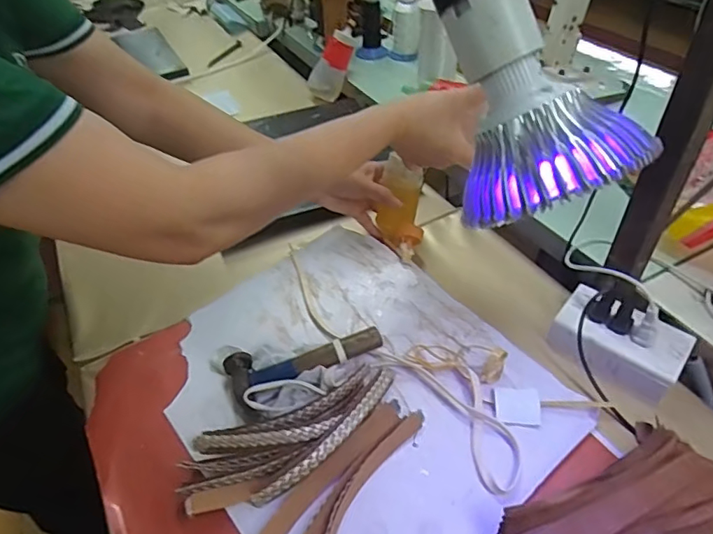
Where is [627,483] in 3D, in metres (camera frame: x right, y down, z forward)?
(0.212, 0.169, 0.402)

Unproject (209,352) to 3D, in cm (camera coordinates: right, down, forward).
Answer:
(-16.1, 9.4, 56.4)

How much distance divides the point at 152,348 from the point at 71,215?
11.55 inches

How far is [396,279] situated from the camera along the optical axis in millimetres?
619

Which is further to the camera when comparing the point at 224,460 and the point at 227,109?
the point at 227,109

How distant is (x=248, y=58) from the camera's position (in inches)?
45.61

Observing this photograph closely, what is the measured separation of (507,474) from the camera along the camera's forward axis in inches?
17.62

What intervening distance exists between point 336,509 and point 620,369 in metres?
0.308

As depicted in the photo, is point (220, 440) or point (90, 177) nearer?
point (90, 177)

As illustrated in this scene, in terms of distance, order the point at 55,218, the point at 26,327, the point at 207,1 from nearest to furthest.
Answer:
1. the point at 55,218
2. the point at 26,327
3. the point at 207,1

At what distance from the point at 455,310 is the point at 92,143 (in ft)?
1.325

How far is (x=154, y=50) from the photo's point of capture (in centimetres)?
114.1

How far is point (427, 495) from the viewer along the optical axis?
444 millimetres

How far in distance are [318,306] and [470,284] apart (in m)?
0.189

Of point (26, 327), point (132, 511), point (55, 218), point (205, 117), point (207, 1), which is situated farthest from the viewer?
point (207, 1)

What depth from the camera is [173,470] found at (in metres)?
0.470

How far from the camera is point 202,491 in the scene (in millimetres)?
436

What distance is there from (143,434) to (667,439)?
1.562ft

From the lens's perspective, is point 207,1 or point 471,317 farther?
point 207,1

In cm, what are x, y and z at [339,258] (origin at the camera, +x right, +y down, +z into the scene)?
(-2.1, -1.0, 65.3)

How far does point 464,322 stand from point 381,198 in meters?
0.186

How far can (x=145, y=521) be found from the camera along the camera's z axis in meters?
0.438

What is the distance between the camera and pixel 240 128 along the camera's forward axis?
641 millimetres
